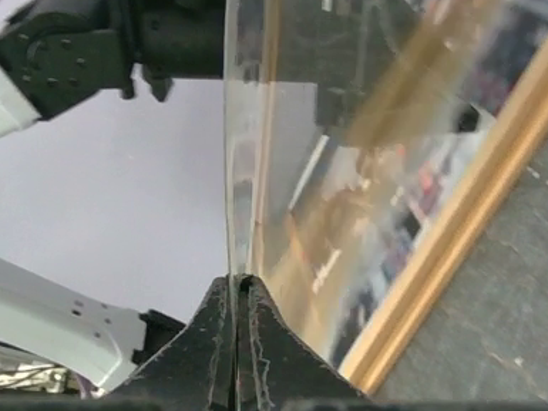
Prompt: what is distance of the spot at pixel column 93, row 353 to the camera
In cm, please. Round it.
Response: Close to 53 cm.

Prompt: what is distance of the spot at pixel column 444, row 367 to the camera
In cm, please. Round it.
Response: Close to 37 cm.

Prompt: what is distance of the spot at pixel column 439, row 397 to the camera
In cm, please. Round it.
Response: Close to 37 cm.

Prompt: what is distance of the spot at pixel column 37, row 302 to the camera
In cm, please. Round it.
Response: Close to 51 cm.

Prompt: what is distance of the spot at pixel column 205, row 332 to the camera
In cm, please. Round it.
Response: Close to 10 cm.

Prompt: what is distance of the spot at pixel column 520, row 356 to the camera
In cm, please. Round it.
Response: Close to 32 cm.

